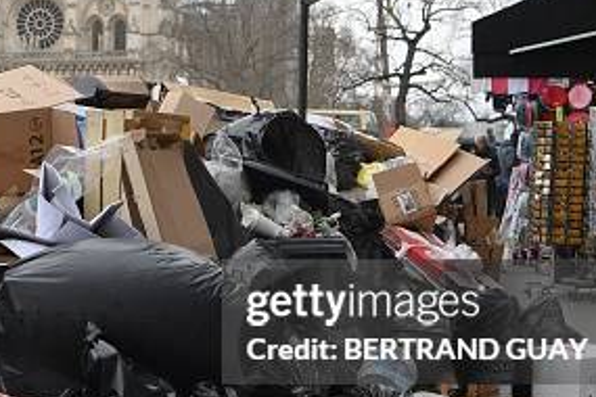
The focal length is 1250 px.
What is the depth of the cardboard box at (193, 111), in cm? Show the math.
Opposite edges: (167, 90), (214, 129)
Physical size ≈ 34.0 cm
Size in pixels = √((214 − 167)² + (129 − 90)²) = 61 px
Distance from the camera = focal length × physical size / size in pixels = 1250 × 34.0 / 61 = 696.7 cm
